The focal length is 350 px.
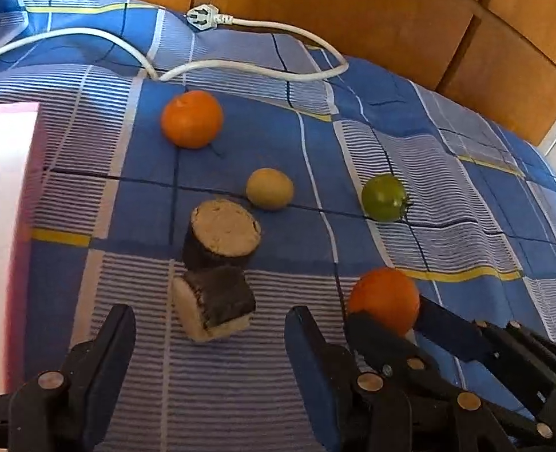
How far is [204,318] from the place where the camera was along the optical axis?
0.126 m

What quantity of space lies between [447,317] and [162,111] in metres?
0.213

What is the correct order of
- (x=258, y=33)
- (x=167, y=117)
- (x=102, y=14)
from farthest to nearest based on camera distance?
(x=258, y=33) → (x=102, y=14) → (x=167, y=117)

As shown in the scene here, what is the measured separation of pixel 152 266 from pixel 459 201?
0.854 feet

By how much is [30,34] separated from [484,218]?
51.4 cm

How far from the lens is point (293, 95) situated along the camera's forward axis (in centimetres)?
30.2

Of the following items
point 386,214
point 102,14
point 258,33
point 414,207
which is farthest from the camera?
point 258,33

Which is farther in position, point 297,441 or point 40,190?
point 40,190

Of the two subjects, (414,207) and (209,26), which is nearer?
(414,207)

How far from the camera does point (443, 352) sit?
19.0 centimetres

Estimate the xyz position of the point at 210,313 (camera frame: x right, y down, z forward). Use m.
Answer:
(-0.025, 0.033, 0.128)

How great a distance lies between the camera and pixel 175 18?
0.322 meters

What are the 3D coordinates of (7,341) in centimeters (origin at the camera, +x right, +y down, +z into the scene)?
(-8.8, 4.0, 8.7)

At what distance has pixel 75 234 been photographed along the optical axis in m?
0.156

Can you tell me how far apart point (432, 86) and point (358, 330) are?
0.480 m

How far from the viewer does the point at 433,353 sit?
0.188 meters

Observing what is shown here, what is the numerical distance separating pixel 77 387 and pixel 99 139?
0.183m

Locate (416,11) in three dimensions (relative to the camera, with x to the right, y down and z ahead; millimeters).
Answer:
(206, -286, 393)

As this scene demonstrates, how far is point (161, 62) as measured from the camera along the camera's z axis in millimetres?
288

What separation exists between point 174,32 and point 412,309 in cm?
32.9

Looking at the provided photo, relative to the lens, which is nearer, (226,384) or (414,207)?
(226,384)

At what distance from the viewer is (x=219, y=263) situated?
15.6cm

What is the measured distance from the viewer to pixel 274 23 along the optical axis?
0.350 meters
